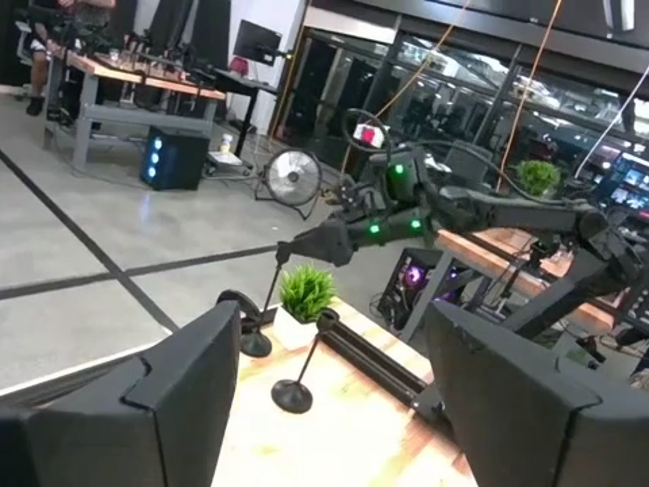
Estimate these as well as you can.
Let me know the depth of the surface at (x=346, y=223). (in meters) A rough figure will do.
Answer: 0.7
How much distance separates the camera from the surface at (x=212, y=79), in meters? A rough figure will do.
Answer: 3.8
Compared with the surface at (x=407, y=81), is the surface at (x=469, y=351) closer to the camera? Return a boolean.
Answer: True
Tell me the distance between the camera and the surface at (x=318, y=357). (in meters) A rough figure will do.
Answer: 0.8
